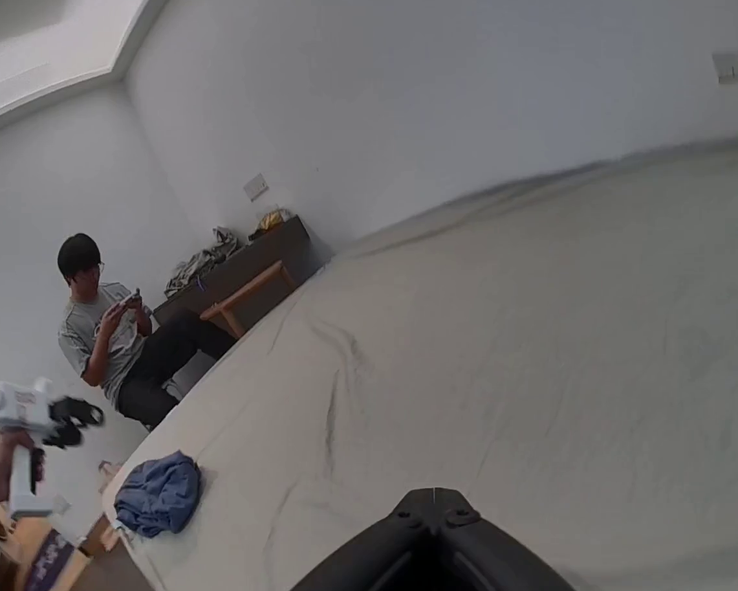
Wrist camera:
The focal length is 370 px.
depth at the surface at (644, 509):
7.6 in
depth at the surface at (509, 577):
2.2 in
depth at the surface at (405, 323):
27.7 in
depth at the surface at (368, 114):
56.2 in
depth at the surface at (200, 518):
18.5 in
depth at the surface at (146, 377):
59.9 in
